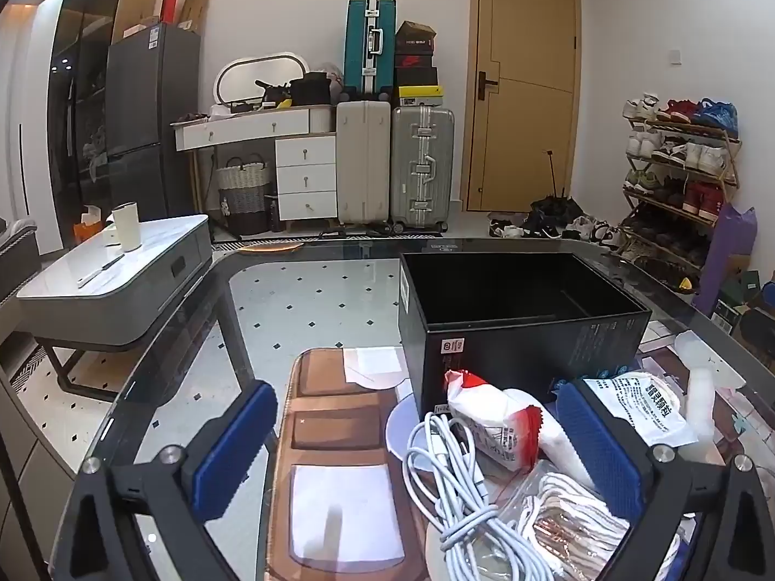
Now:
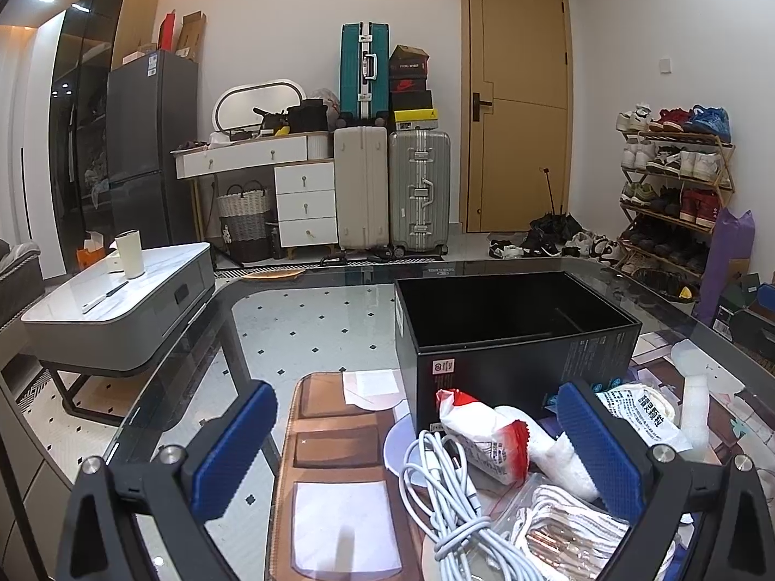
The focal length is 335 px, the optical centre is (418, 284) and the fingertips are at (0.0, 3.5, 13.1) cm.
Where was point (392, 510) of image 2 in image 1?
[394, 496]
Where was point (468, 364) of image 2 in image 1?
[476, 344]
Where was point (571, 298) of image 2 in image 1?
[577, 281]
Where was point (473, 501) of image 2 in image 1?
[480, 489]
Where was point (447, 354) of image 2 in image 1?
[456, 332]
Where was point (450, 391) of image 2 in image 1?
[459, 372]
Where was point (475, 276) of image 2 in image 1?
[480, 253]
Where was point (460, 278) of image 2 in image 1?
[465, 255]
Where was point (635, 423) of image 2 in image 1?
[642, 415]
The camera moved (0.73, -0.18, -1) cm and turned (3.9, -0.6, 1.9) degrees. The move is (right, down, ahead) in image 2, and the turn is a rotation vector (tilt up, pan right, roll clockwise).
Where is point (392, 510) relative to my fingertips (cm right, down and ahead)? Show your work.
Match in image 1: (394, 496)
Lens distortion: too large to triangulate
Depth: about 15.9 cm
Right of the camera: about -1.5 cm
Down from the camera: about 12.9 cm
From the fingertips = (right, down, depth) - fingertips = (-1.5, 12.9, 15.9) - (0.0, 3.5, 13.1) = (-1.5, 9.4, 2.8) cm
Would closing now pinch that exact spot? no
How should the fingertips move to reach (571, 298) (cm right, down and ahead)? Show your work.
Match in image 1: (577, 281)
Lens distortion: too large to triangulate
Depth: about 30.5 cm
Right of the camera: about 15.0 cm
Down from the camera: about 1.3 cm
From the fingertips = (right, down, depth) - fingertips = (15.0, 1.3, 30.5) - (0.0, 3.5, 13.1) = (15.0, -2.2, 17.4) cm
Would closing now pinch that exact spot? no
